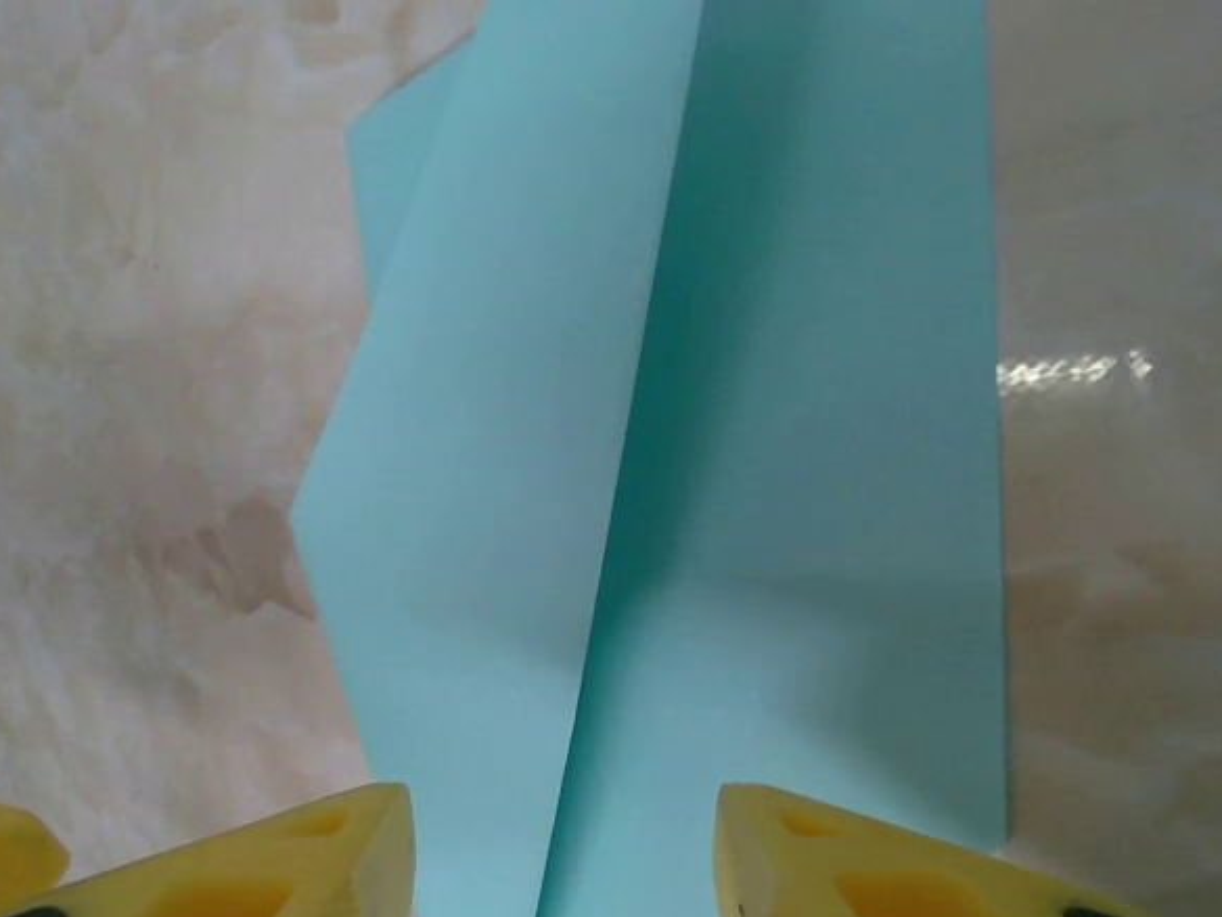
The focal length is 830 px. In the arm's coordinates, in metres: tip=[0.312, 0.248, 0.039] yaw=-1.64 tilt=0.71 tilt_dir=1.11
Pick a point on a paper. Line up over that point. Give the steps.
Paper: at (800, 616)
Spot straight below the gripper: (697, 728)
Error right in the image ≈ 0.014 m
Error up in the image ≈ 0.020 m
Image right, in the arm's axes = (cos(yaw), sin(yaw)) = (cos(-1.64), sin(-1.64)) = (-0.069, -0.998)
Image up, in the arm's axes = (-sin(yaw), cos(yaw)) = (0.998, -0.069)
Move = error right · image right + error up · image up = 0.014 · (-0.069, -0.998) + 0.020 · (0.998, -0.069) = (0.019, -0.015) m
Target = tip + move = (0.312, 0.248) + (0.019, -0.015) = (0.331, 0.233) m
Length of the move = √(0.019² + (-0.015)²) = 0.024 m
Lined up to begin with (within 0.02 m)? 0.024 ≥ 0.02, so no
